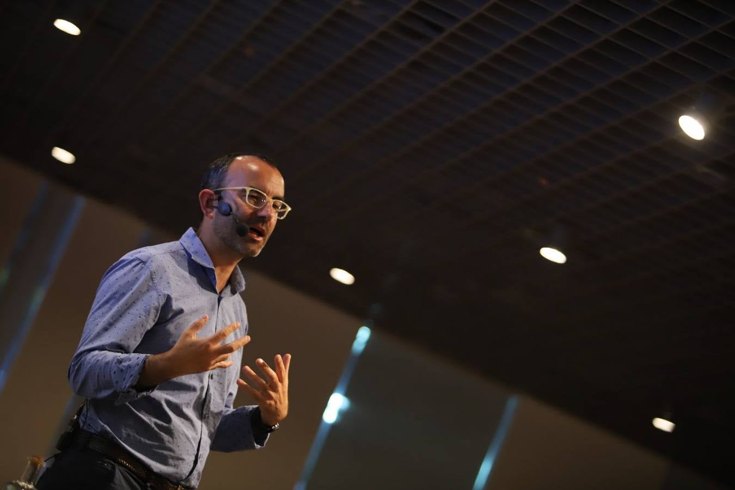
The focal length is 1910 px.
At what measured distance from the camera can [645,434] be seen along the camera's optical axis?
17547 millimetres

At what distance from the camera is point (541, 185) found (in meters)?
9.16

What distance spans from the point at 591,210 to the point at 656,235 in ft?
1.24

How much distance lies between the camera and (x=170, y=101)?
10.7 metres

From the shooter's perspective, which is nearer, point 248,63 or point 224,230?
point 224,230

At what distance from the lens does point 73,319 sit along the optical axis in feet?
49.0

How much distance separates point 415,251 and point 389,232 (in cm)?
37

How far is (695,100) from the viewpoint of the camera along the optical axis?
6.95m

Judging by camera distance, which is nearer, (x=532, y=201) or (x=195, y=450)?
(x=195, y=450)

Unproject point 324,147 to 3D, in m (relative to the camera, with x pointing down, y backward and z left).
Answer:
(-0.53, -10.35, 0.23)

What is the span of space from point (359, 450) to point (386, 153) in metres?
7.93

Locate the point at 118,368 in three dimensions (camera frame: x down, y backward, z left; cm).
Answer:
(23, -356, 46)

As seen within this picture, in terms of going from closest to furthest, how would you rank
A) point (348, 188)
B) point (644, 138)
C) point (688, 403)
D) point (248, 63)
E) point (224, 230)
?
point (224, 230) → point (644, 138) → point (248, 63) → point (348, 188) → point (688, 403)

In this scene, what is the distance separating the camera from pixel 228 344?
3.63 meters

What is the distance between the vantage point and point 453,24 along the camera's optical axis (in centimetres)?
709

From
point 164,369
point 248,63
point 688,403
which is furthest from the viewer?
point 688,403

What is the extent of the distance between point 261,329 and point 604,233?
6.94 metres

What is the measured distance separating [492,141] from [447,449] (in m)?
9.51

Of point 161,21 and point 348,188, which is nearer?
point 161,21

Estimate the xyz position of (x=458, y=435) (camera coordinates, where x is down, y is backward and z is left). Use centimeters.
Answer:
(179, -1797, -86)

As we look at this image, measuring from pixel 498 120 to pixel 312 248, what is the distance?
5.69m

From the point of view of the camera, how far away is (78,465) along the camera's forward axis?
3764mm

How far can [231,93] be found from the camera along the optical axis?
32.3ft
